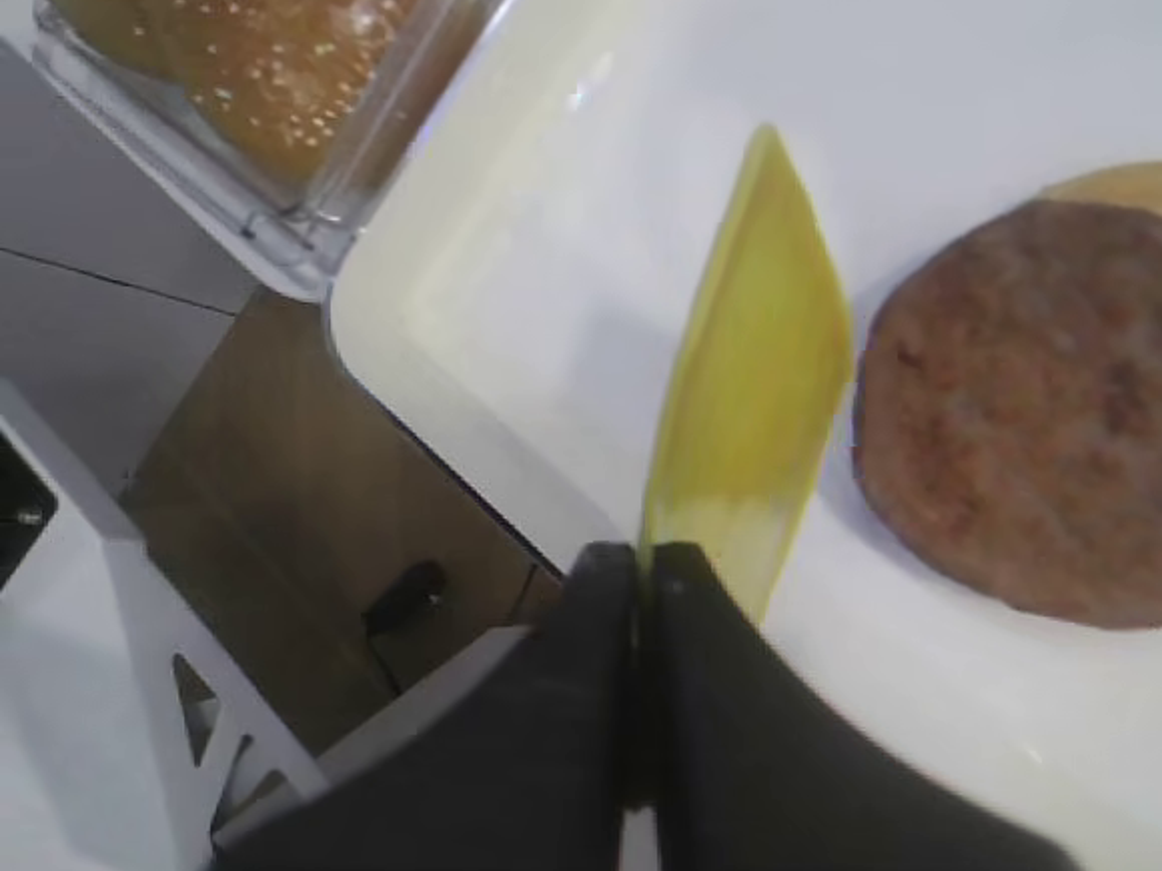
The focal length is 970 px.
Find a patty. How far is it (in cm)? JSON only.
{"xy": [1070, 407], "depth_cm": 20.4}
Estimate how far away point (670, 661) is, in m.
0.09
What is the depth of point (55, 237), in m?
1.10
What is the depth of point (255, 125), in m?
0.28
